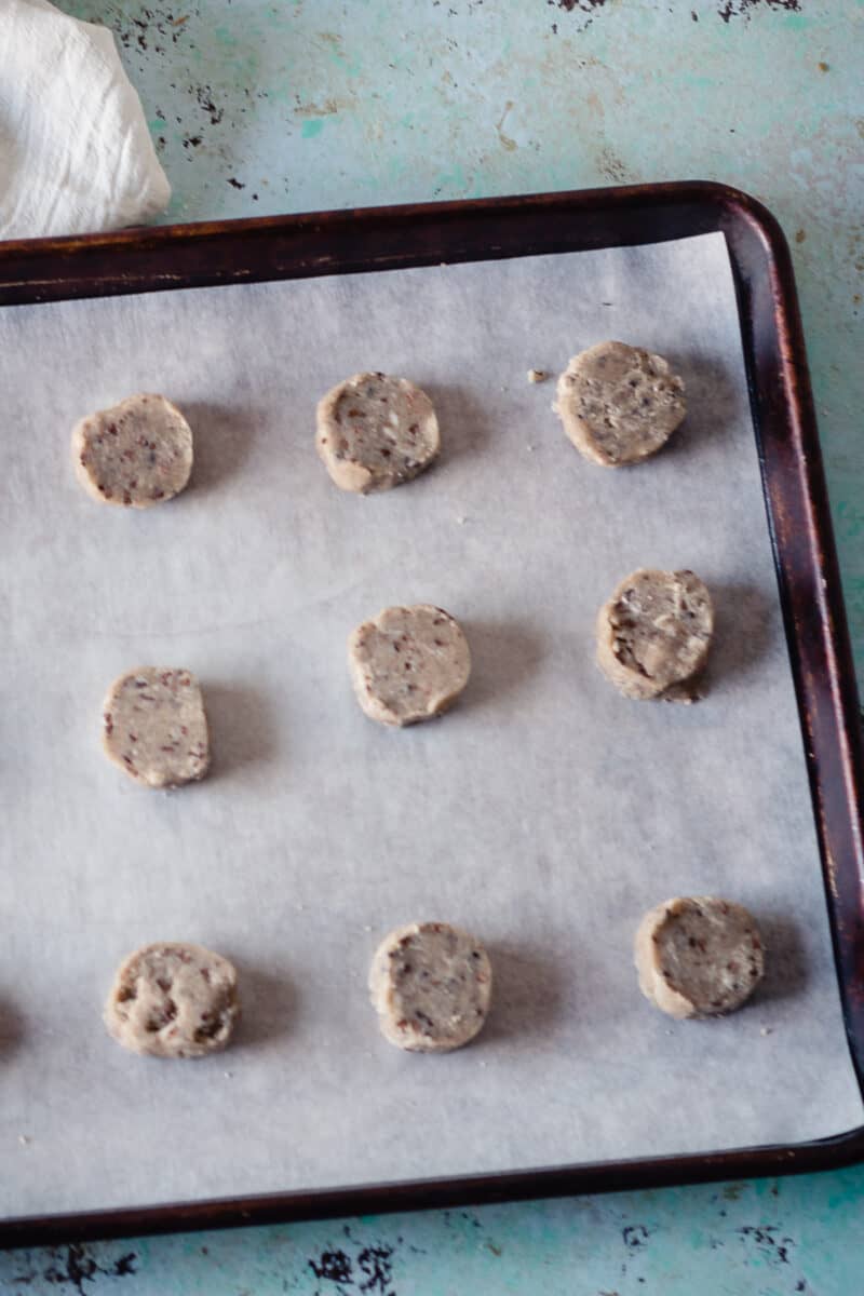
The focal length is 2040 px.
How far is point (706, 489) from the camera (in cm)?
73.0
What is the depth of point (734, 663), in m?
0.721
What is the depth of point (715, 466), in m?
0.731
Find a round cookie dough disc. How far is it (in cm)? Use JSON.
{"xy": [173, 1000], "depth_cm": 68.1}
